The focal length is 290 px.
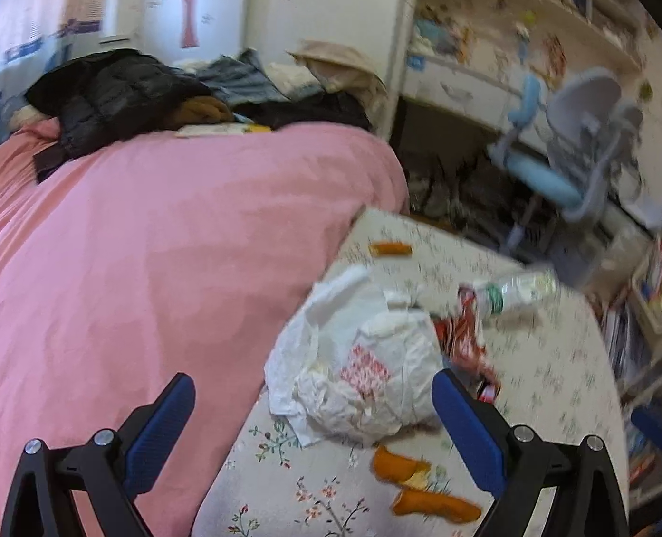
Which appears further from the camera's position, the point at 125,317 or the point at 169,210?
the point at 169,210

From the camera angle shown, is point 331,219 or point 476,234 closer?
point 331,219

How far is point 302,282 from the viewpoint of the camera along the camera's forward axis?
0.31 metres

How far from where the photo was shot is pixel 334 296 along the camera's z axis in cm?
22.5

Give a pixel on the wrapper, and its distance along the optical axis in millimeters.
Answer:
(465, 335), 232 millimeters

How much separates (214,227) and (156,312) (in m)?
0.12

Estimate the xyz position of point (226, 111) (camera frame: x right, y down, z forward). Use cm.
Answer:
(-28.1, -44.7, 69.6)

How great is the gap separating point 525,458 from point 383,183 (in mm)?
603

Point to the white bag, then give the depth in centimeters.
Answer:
[361,369], 17.9 centimeters

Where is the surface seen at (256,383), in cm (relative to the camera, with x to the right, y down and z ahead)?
(-6.2, 9.6, 22.5)

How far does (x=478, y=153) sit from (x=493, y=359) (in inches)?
59.10

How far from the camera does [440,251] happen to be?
0.43m

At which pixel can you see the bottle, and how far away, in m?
(513, 290), 0.305 m

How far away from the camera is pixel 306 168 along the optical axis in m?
0.45

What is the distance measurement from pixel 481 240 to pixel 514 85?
33.75 inches

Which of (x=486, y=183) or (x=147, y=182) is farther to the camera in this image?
(x=486, y=183)

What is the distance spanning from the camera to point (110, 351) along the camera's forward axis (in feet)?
0.56

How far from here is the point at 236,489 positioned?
0.15 metres

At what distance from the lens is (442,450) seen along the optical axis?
201 millimetres

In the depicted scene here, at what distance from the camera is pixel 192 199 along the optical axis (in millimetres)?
327
